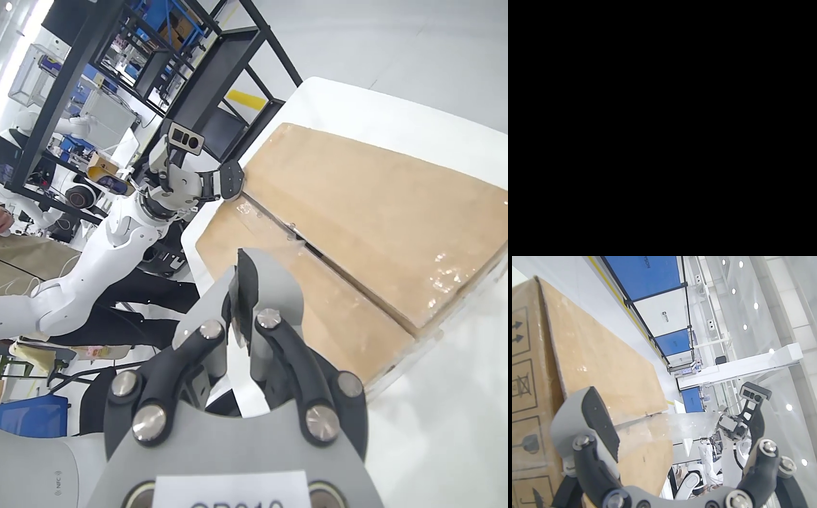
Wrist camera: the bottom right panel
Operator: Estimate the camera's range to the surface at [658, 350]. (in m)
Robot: approx. 5.36 m
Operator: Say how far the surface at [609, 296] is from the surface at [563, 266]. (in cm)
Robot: approx. 98 cm
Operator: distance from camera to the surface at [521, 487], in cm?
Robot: approx. 11 cm
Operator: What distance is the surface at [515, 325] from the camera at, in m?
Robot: approx. 0.12 m
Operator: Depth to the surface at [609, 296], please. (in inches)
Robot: approx. 100 in
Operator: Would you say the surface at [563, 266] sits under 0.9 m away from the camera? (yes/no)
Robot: no
